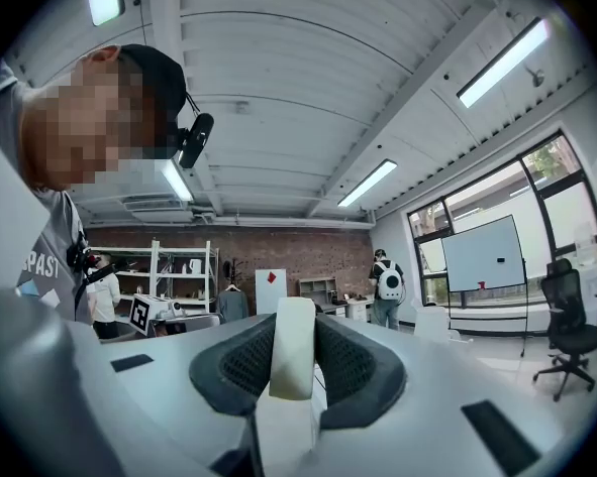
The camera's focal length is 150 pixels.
- What's the distance to point (316, 203) from the camera position? No need to be exact.
- 3.0 metres.
- farther from camera: point (366, 230) than point (223, 234)? True or false?
- True.
- So how far away from us is point (171, 209) in this picture? No need to be exact.
- 2.3 metres.
- camera to point (183, 205) distance pls
No need to be exact.
- 2.4 metres.
- From point (223, 234), how far is point (316, 203)? No need to be exact.
- 2.1 metres.
- In three-dimensional space, how far apart are point (171, 209) and point (291, 196)? No need to be exact.
- 2.2 metres.
